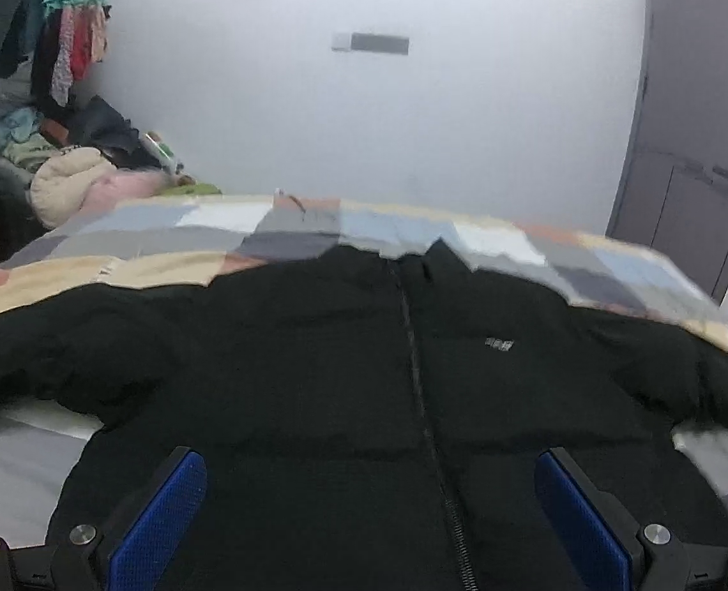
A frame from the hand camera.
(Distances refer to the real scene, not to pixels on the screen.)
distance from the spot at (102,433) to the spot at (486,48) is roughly 193.2 centimetres
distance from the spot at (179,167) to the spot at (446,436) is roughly 187.9 centimetres
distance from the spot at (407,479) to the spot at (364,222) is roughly 65.1 centimetres
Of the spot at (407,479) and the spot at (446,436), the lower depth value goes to the spot at (407,479).
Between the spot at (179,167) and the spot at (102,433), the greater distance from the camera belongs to the spot at (179,167).
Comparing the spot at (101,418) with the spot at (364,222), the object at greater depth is the spot at (364,222).
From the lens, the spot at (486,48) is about 150.2 centimetres away.
